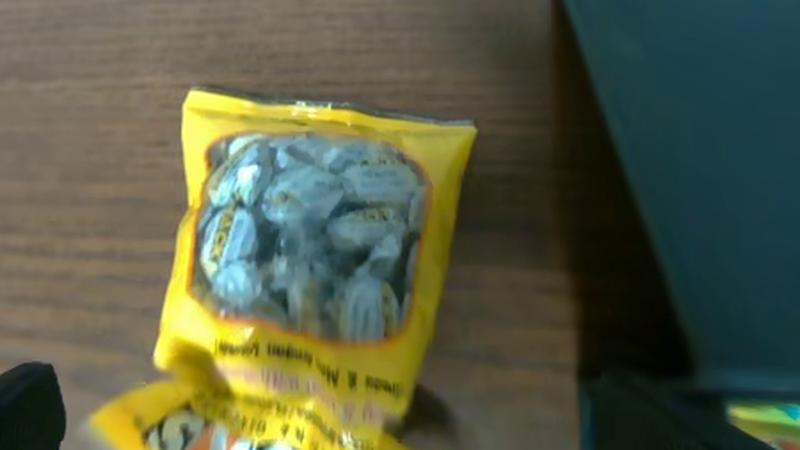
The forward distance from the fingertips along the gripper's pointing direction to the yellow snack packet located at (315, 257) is 8 cm.
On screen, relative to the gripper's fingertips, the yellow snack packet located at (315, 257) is higher.
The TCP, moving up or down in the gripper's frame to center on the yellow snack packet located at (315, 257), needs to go 3 cm down.
